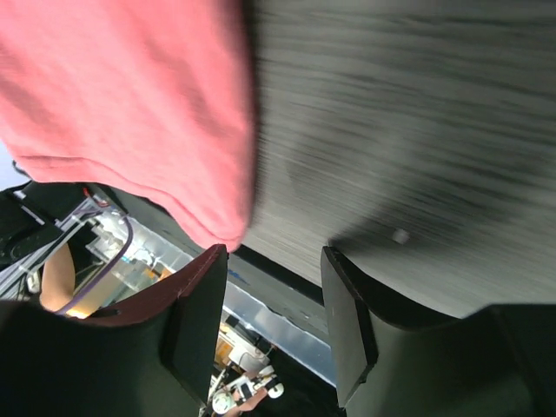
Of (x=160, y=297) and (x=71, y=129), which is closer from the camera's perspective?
(x=160, y=297)

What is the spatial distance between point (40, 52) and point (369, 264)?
0.148 metres

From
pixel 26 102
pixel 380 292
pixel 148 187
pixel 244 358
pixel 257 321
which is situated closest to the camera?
pixel 380 292

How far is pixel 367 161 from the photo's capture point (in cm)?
8.9

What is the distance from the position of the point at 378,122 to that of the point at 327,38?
21 millimetres

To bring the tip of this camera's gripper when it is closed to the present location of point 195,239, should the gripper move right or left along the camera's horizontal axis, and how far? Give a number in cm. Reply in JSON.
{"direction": "left", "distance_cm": 4.6}

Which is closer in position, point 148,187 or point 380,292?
point 380,292

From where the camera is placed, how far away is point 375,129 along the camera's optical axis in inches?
3.09

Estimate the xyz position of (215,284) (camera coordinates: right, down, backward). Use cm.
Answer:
(-2.3, 2.7, -12.1)

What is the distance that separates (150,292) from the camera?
0.293ft

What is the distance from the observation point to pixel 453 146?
0.227 ft

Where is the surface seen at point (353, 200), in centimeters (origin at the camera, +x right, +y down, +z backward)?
(2.3, -0.3, -10.8)

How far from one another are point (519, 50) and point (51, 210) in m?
0.513

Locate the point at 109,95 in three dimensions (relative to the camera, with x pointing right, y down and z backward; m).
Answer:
(-0.063, -0.042, -0.126)

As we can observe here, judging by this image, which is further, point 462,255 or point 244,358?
point 244,358

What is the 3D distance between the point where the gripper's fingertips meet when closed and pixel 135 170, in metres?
0.081

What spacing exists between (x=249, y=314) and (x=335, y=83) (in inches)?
21.82

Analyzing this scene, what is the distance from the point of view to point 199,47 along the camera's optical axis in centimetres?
8.3

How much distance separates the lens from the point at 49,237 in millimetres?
437

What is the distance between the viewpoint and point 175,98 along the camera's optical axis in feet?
0.338

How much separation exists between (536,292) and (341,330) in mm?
52

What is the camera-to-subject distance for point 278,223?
6.48 inches

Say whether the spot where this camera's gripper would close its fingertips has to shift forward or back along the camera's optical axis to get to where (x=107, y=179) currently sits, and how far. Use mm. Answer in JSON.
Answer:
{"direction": "forward", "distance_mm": 42}

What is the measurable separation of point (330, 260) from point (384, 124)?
0.199 ft

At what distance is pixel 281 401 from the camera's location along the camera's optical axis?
85.1cm

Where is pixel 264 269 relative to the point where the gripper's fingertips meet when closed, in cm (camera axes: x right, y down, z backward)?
(-0.9, 3.0, -11.4)

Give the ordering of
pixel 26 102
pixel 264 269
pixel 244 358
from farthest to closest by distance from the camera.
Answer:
1. pixel 244 358
2. pixel 264 269
3. pixel 26 102
